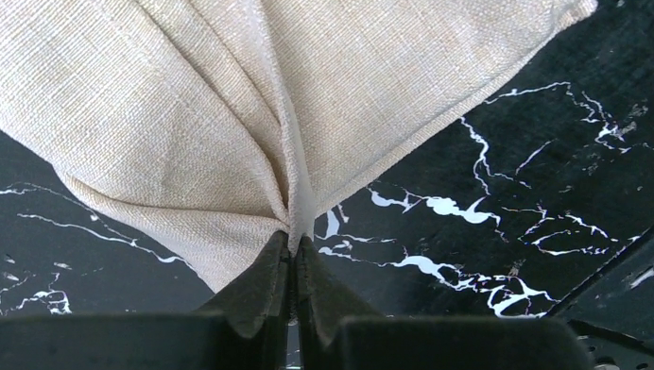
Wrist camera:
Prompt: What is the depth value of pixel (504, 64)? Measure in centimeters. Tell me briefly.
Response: Pixel (504, 64) has a depth from the camera of 13.1 centimeters.

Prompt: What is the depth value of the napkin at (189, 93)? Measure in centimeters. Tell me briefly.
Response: The napkin at (189, 93) has a depth from the camera of 12.6 centimeters.

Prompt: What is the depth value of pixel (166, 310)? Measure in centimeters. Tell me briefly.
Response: Pixel (166, 310) has a depth from the camera of 20.2 centimeters.

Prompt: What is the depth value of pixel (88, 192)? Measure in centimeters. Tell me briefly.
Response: Pixel (88, 192) has a depth from the camera of 14.3 centimeters.

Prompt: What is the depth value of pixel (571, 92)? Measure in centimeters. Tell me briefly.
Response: Pixel (571, 92) has a depth from the camera of 14.7 centimeters.

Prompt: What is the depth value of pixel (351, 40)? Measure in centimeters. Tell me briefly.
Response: Pixel (351, 40) has a depth from the camera of 12.5 centimeters.

